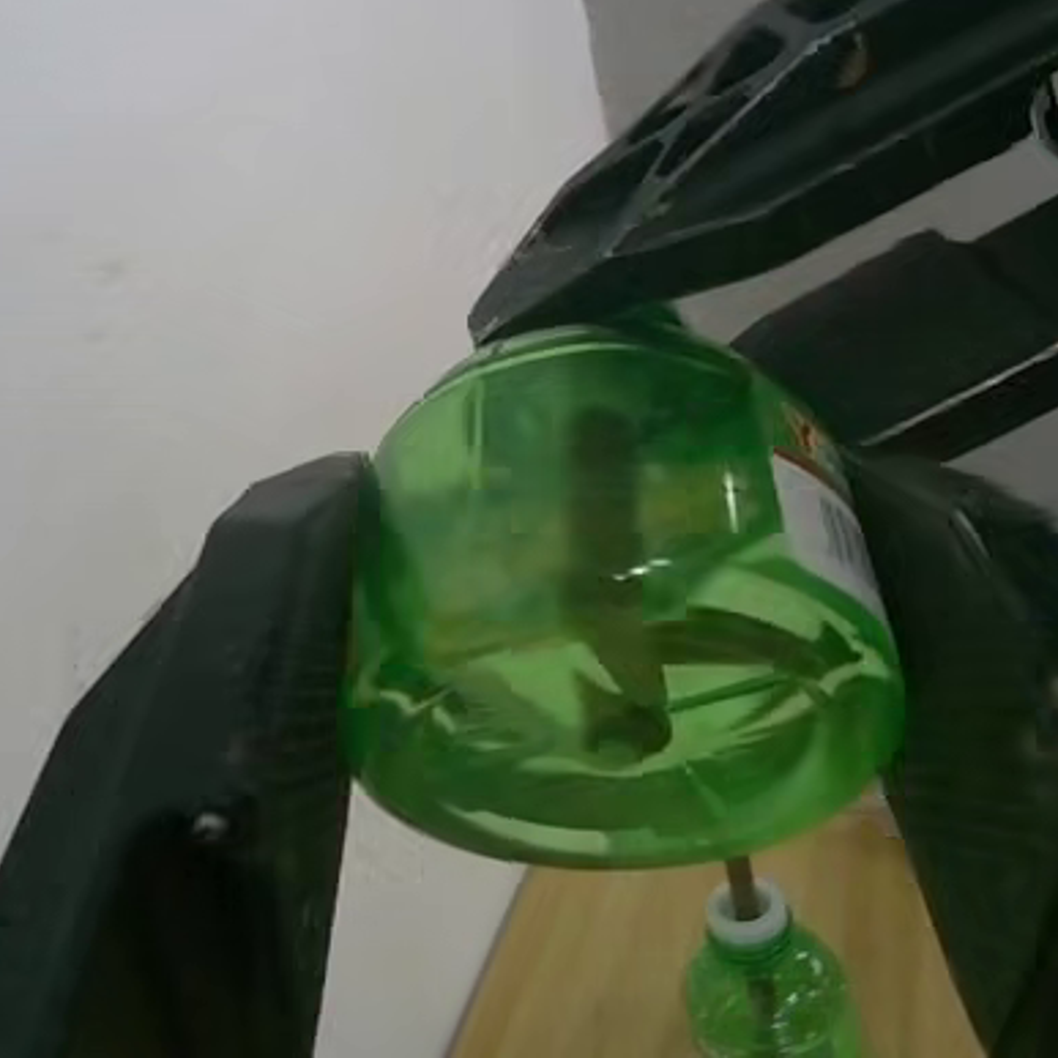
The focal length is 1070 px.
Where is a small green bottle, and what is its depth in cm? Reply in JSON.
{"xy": [769, 996], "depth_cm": 27.0}
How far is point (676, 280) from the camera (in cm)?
8.8
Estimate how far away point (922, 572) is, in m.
0.078
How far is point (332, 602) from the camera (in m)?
0.078
